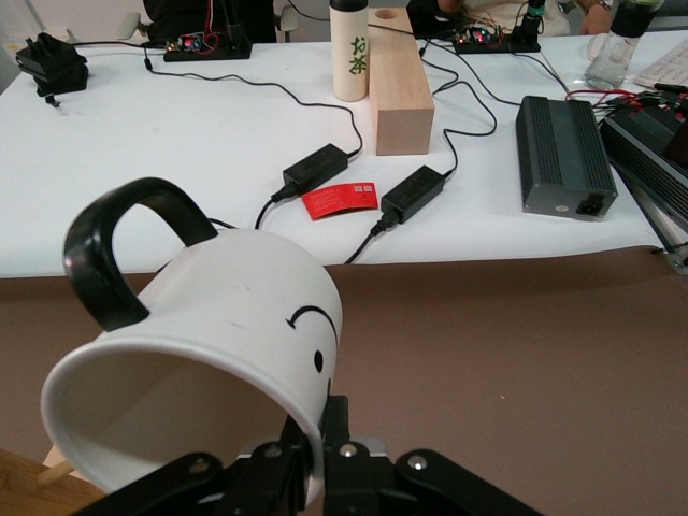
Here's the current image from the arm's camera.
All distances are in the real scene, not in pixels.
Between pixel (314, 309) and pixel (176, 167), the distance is 26.2 inches.
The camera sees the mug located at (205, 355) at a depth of 4.5 inches.
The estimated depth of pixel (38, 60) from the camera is 32.4 inches.
